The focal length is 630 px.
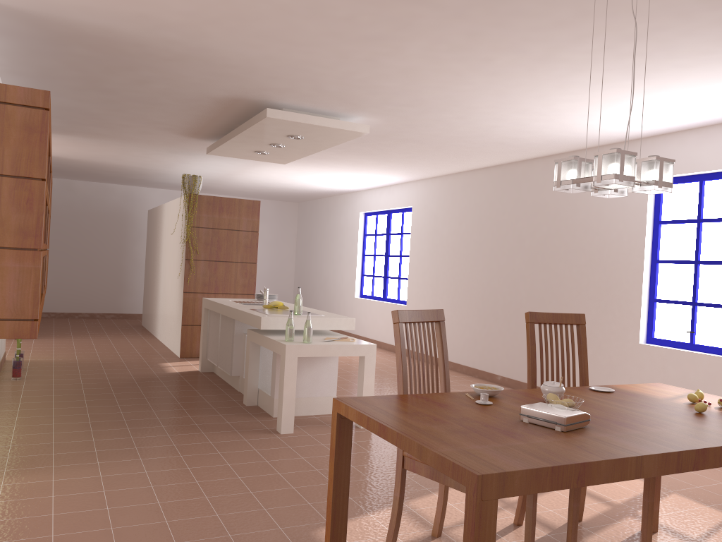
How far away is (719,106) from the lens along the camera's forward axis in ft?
14.4

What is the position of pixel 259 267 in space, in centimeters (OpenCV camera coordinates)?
(-208, -7, 1287)

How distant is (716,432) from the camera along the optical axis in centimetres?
215

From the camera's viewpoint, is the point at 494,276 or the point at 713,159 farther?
the point at 494,276

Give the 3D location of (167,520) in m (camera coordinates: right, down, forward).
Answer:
(-0.91, 1.17, 2.93)

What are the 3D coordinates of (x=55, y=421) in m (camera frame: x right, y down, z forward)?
(-2.20, 1.08, 4.49)

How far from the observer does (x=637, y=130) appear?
5192 mm

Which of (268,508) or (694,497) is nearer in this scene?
(268,508)

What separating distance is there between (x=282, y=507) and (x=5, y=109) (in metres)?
2.34

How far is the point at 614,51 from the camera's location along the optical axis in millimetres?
3433

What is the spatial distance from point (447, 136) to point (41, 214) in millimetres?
3814

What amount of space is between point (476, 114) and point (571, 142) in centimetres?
134

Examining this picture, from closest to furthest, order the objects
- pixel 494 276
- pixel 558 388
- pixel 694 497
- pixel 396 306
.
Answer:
pixel 558 388
pixel 694 497
pixel 494 276
pixel 396 306

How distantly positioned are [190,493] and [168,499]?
12 centimetres

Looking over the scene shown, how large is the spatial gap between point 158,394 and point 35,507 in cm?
257

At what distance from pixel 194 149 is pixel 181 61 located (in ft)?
11.2

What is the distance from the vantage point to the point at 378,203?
9.92 metres

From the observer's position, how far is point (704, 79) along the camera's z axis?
3.82 metres

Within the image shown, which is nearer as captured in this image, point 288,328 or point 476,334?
point 288,328

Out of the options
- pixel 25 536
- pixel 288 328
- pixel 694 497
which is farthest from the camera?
pixel 288 328

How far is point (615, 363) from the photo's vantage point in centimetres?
563

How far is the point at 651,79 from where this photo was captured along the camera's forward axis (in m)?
3.87

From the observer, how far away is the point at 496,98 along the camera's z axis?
14.7 ft
